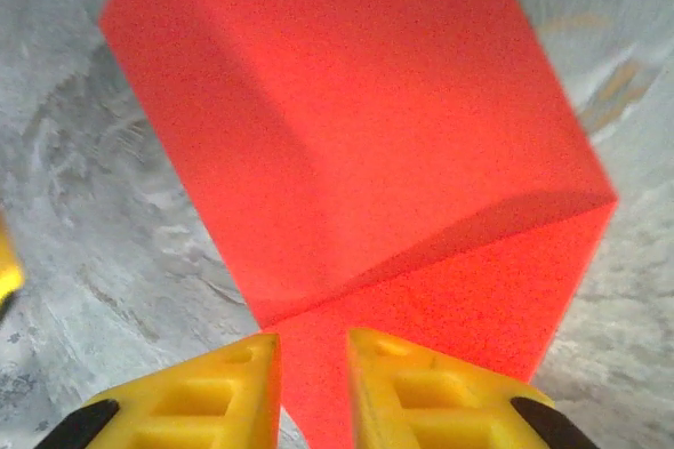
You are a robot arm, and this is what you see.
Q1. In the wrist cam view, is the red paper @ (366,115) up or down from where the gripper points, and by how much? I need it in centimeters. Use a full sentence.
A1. The up/down offset of the red paper @ (366,115) from the tool axis, in the end effector's frame, is 4.2 cm up.

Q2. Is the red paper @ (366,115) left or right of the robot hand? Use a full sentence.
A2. For alignment with the red paper @ (366,115), the direction of travel is right.

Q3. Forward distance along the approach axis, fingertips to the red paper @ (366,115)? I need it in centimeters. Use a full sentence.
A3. The along-axis distance from the fingertips to the red paper @ (366,115) works out to 3.0 cm.

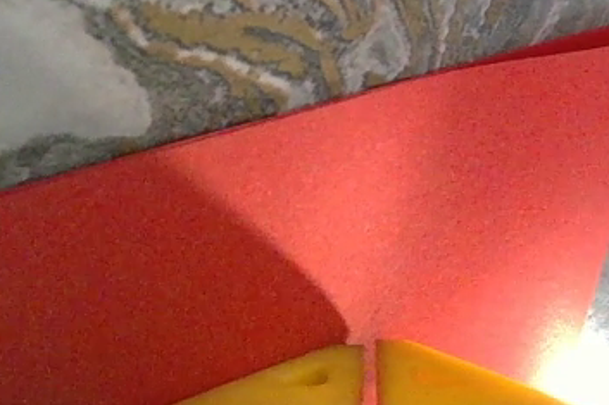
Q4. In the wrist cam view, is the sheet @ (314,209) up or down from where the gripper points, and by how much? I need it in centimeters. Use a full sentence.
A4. The up/down offset of the sheet @ (314,209) from the tool axis, in the end effector's frame, is 3.2 cm up.

